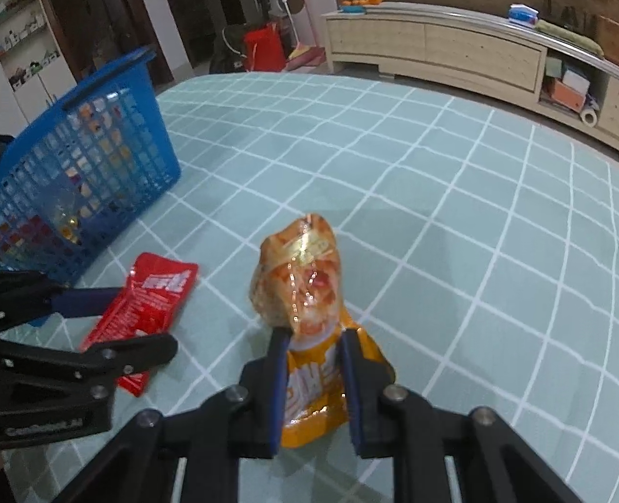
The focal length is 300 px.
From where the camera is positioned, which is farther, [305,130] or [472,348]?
[305,130]

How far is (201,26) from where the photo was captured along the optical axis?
9.029 feet

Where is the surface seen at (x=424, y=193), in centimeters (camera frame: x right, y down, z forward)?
(7.5, -3.8, 18.3)

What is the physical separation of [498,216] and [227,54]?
1.848 meters

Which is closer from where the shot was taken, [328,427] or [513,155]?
[328,427]

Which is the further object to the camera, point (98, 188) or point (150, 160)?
point (150, 160)

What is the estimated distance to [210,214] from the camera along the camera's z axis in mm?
208

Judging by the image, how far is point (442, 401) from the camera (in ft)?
0.354

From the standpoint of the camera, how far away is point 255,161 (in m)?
0.240

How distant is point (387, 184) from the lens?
0.194 metres

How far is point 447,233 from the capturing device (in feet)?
0.530

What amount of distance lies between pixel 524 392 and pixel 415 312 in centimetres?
6.9

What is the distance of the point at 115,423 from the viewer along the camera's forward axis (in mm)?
121

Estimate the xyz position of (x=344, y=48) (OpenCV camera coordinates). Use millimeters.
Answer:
(173, -1043, 1269)

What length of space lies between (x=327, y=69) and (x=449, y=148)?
5.237 feet

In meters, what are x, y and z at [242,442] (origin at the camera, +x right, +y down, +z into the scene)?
(-0.017, 0.047, 0.062)

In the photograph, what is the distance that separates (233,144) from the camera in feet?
0.879

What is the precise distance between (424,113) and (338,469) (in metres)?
0.285

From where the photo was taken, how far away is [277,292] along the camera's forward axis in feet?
0.371

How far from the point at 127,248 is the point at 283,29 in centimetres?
190.3

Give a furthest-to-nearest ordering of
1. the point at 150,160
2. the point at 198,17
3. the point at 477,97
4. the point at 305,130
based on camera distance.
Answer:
the point at 198,17, the point at 477,97, the point at 305,130, the point at 150,160

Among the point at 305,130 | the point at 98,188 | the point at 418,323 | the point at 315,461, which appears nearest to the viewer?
the point at 315,461
